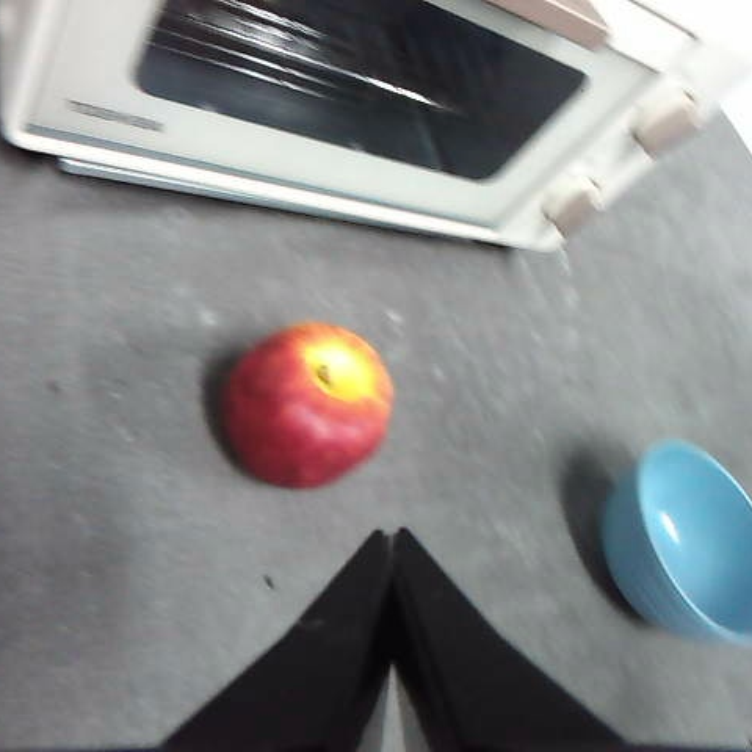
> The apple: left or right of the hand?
Left for the apple.
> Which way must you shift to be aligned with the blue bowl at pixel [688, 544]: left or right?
Easy: right.
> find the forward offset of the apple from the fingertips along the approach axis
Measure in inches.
That'd be 6.6in.
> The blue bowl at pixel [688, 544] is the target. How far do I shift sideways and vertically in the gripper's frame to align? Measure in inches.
It's 7.7in to the right and 7.9in down.
